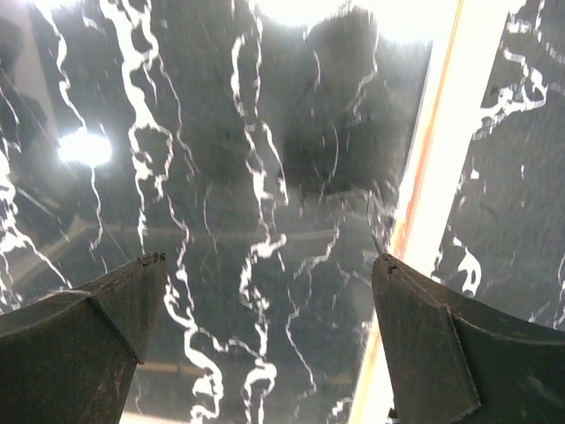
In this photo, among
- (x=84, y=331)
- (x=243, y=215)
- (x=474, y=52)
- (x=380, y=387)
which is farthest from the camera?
(x=380, y=387)

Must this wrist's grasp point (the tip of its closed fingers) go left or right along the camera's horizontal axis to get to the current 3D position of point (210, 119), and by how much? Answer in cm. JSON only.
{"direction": "left", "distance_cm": 3.0}

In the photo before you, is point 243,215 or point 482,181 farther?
point 243,215

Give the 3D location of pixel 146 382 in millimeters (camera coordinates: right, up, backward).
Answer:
(-102, -126, -283)

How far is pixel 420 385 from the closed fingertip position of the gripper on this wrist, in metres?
0.072

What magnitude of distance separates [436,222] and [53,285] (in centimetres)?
24.3

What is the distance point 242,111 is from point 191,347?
0.166 meters

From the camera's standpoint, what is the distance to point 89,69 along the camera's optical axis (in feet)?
0.621

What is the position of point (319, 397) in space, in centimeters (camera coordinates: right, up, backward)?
(2.6, -13.2, -26.9)

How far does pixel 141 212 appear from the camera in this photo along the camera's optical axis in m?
0.221

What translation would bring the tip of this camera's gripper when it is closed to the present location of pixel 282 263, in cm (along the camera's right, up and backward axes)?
(0.7, -1.1, -7.5)

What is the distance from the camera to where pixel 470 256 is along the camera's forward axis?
8.19 inches

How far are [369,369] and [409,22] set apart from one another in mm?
205

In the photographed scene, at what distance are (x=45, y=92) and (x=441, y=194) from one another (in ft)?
0.691

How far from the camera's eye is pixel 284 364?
0.258 m

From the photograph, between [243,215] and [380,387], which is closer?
[243,215]

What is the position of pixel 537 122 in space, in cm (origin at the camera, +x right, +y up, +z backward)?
(11.8, 4.1, -17.5)

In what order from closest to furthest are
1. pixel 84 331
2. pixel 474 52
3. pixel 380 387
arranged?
pixel 84 331 → pixel 474 52 → pixel 380 387

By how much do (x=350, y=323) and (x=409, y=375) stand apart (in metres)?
0.135

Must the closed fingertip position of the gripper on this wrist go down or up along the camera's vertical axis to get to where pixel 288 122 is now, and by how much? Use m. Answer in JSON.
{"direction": "up", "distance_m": 0.063}

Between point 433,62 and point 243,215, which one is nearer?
point 433,62

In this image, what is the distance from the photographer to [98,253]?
0.780 feet

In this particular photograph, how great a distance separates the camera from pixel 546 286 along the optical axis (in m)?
0.210

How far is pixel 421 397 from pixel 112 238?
0.643 ft

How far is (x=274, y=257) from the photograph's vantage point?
22.3 cm

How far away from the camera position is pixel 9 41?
7.41 inches

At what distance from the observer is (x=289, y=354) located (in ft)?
0.833
